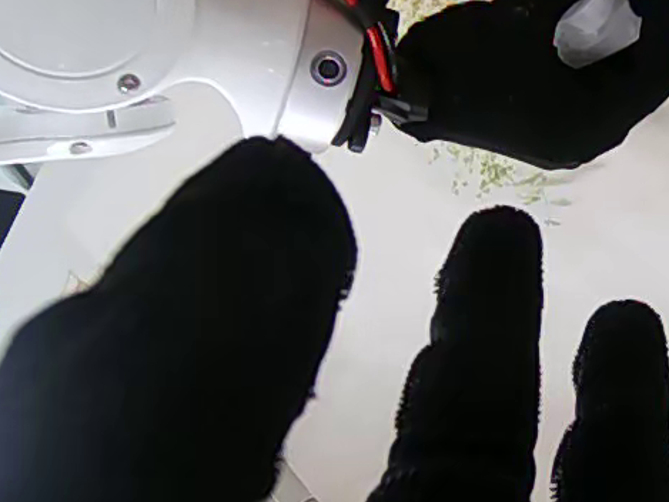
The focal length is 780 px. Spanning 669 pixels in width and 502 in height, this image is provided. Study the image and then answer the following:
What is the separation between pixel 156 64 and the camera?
11.22 inches

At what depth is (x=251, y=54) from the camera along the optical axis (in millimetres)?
298

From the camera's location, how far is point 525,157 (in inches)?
13.44

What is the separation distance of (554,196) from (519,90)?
1.342 ft

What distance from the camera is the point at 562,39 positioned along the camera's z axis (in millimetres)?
311

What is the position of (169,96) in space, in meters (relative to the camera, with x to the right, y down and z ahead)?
(-0.055, -0.055, 0.306)

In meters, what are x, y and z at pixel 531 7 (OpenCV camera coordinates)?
(0.080, -0.101, 0.311)

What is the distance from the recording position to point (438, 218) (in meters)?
0.80

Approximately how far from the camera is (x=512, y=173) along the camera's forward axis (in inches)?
29.25

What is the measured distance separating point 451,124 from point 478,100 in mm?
17

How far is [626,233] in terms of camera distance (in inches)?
25.55

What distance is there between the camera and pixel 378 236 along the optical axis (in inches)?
33.73

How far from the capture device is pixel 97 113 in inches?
11.87

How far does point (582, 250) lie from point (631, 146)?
4.10 inches

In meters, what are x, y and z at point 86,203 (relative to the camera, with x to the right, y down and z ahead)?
(-0.319, -0.067, 1.206)

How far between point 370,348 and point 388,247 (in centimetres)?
10.8
